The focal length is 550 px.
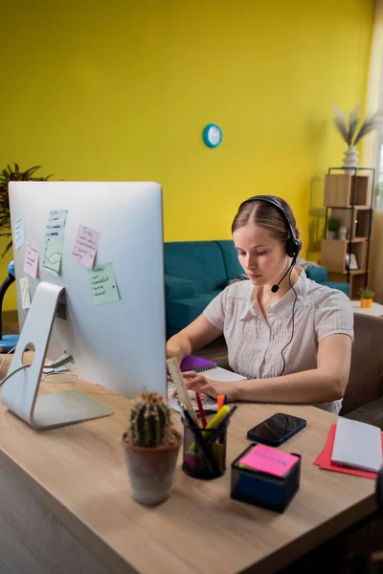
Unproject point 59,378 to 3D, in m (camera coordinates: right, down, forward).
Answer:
(-0.35, 0.24, 1.46)

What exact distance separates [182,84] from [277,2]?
4.96 ft

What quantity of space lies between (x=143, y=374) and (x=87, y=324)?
0.18 m

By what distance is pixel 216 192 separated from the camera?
528 centimetres

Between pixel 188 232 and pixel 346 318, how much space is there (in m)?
3.72

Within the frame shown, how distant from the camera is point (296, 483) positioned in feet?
2.97

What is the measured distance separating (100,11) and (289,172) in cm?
255

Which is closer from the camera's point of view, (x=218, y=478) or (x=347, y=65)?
(x=218, y=478)

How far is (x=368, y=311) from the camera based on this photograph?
4484mm

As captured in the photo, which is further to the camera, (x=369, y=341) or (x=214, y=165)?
(x=214, y=165)

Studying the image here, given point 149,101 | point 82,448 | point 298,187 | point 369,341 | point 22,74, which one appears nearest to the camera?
point 82,448

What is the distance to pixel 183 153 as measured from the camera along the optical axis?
4.96m

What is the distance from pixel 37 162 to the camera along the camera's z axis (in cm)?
412

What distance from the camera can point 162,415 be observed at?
2.76ft

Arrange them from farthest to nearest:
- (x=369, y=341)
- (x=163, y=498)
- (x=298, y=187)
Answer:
(x=298, y=187) > (x=369, y=341) > (x=163, y=498)

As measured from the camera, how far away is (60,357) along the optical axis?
1249 mm

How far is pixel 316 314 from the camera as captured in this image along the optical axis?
1552 millimetres

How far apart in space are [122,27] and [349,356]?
153 inches

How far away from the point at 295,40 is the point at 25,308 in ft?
17.3

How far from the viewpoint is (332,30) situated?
5.96m

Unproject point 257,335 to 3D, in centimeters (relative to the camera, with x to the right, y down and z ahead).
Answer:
(20, 14, 164)

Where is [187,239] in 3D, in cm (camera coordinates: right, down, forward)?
(-4, -44, 514)

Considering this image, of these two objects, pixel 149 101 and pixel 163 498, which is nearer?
pixel 163 498
